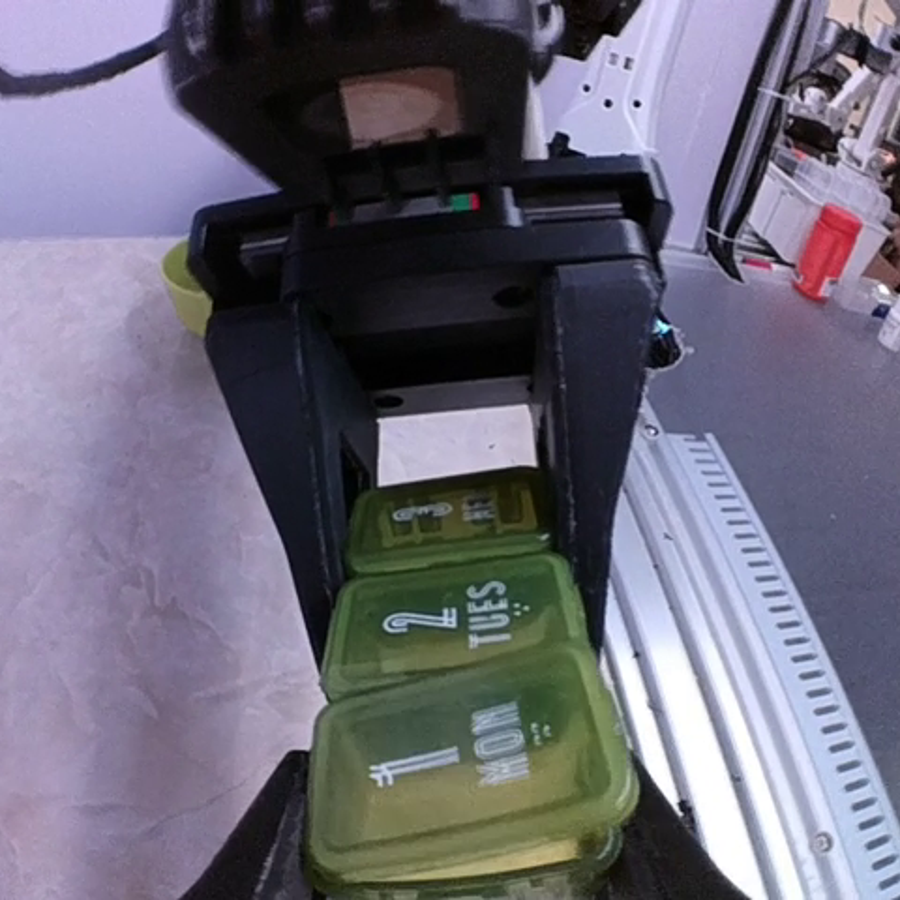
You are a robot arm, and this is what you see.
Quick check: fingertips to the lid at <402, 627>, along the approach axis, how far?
1.4 centimetres

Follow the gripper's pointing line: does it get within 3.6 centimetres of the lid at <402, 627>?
Yes

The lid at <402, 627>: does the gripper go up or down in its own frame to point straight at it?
Up

